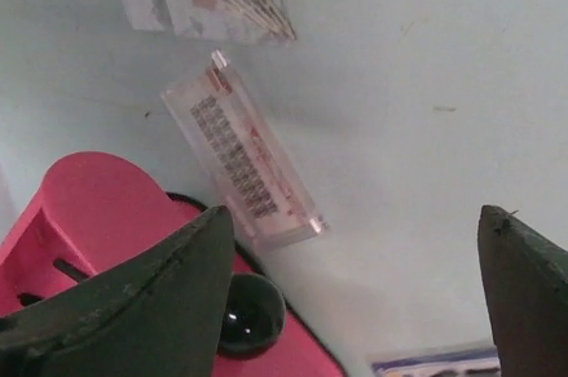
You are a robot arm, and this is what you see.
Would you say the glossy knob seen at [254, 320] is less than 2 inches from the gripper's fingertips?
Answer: no
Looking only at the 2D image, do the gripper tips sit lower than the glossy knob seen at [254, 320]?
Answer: no
